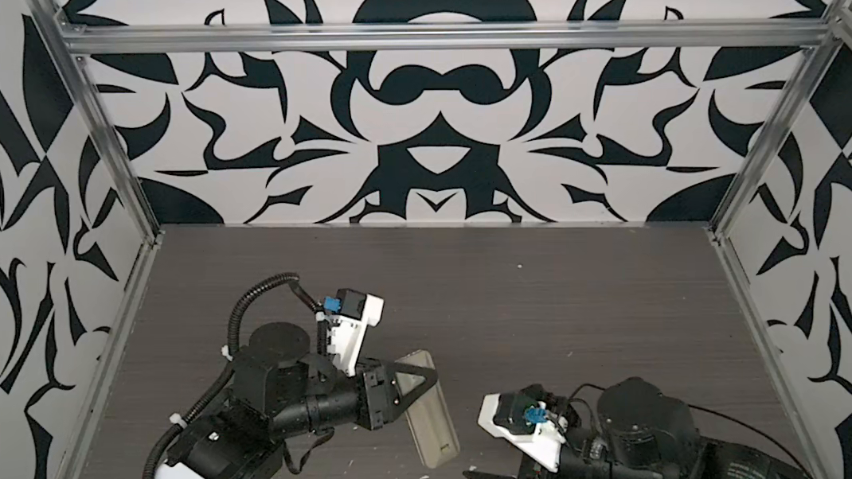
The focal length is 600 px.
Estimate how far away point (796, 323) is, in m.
1.052
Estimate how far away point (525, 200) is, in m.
1.234
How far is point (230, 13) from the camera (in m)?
0.933
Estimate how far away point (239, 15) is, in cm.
93.6
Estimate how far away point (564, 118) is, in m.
1.093
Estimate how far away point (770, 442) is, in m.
0.525
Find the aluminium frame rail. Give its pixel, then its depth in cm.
(52, 34), 92.3 cm
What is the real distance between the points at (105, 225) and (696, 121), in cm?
109.1
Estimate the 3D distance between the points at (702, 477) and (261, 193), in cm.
94.6
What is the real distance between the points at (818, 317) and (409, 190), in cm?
74.7
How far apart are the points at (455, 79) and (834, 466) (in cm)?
87.5
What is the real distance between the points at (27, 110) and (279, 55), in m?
0.383
